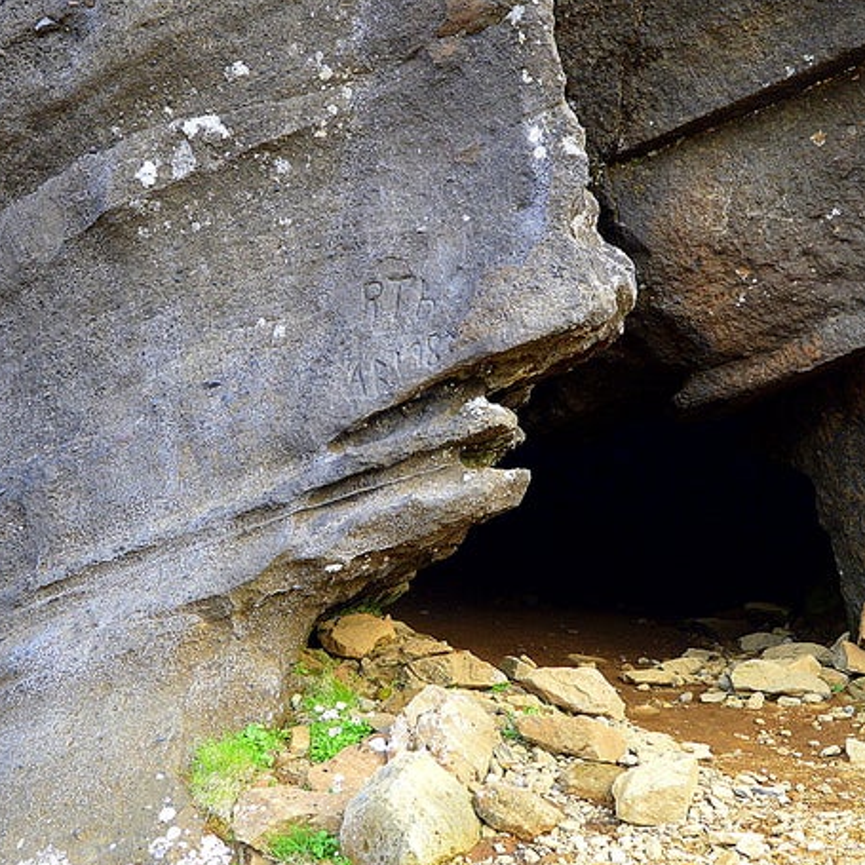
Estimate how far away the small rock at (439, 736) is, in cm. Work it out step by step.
Edges: (395, 718), (494, 756)
Physical size ≈ 28.5 cm
Size in the image = sqrt((494 - 395)^2 + (756 - 718)^2) = 106 px
Focal length ≈ 1400 px
Depth = focal length * physical size / size in the image = 1400 * 28.5 / 106 = 376.4 cm
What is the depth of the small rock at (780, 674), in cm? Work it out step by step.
Edges: (727, 679), (828, 683)
Physical size ≈ 36.2 cm
Size in the image = sqrt((828 - 727)^2 + (683 - 679)^2) = 101 px
Depth = focal length * physical size / size in the image = 1400 * 36.2 / 101 = 501.8 cm
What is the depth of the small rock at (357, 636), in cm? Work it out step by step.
Edges: (319, 642), (395, 625)
Physical size ≈ 24.7 cm
Size in the image = sqrt((395 - 319)^2 + (642 - 625)^2) = 78 px
Depth = focal length * physical size / size in the image = 1400 * 24.7 / 78 = 443.3 cm
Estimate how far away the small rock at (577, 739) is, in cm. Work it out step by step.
Edges: (514, 725), (628, 746)
Physical size ≈ 31.6 cm
Size in the image = sqrt((628 - 514)^2 + (746 - 725)^2) = 116 px
Depth = focal length * physical size / size in the image = 1400 * 31.6 / 116 = 381.4 cm
